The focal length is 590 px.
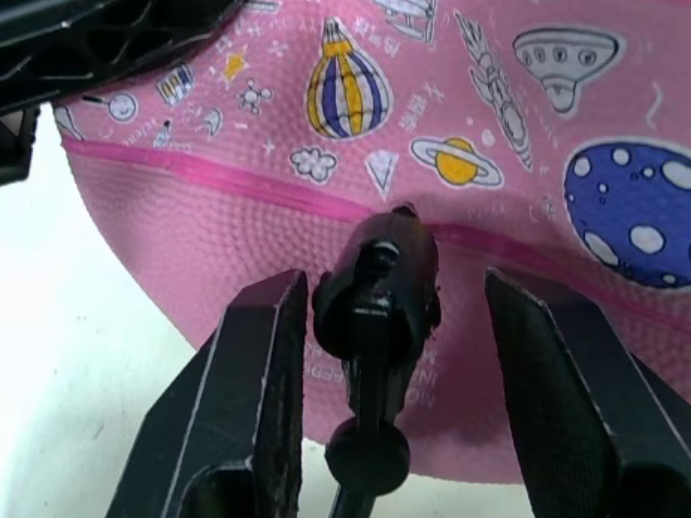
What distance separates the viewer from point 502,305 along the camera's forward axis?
0.321 ft

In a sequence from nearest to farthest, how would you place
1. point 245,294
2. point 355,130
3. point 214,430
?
point 214,430, point 245,294, point 355,130

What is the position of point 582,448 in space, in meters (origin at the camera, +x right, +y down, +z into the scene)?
(0.026, 0.021, 0.065)

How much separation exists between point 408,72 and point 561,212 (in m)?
0.04

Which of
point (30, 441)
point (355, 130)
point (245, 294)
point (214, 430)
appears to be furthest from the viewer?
point (30, 441)

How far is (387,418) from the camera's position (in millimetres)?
95

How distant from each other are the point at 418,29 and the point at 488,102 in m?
0.02

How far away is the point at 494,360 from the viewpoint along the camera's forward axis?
11.2 cm

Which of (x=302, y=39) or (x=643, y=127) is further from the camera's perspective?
(x=302, y=39)

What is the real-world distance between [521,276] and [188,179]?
77mm

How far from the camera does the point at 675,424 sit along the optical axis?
62mm

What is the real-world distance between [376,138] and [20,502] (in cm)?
27.9

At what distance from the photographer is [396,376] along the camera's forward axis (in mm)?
92

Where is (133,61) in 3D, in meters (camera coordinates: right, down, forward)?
(-0.042, -0.039, 0.115)

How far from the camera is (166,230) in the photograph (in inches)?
5.47

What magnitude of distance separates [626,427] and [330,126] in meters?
0.08

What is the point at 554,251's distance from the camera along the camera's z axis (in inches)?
3.90

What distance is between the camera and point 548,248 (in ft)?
0.33

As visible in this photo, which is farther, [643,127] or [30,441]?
[30,441]

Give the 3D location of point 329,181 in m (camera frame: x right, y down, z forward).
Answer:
(-0.004, -0.017, 0.125)

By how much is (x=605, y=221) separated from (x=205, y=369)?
58 mm

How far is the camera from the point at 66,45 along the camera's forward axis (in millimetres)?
109
